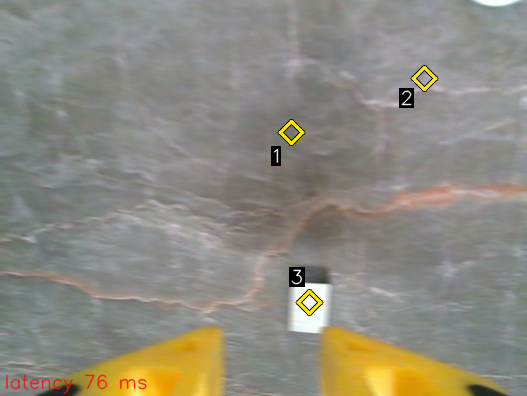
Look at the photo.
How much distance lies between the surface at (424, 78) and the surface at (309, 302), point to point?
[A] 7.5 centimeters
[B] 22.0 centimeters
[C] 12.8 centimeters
[A]
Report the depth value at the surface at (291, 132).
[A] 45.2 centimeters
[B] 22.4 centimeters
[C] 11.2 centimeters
[C]
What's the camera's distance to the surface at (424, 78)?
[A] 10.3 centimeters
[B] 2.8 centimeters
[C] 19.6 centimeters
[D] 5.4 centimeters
[A]
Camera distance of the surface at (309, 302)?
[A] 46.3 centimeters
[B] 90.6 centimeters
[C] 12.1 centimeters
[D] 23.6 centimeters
[C]
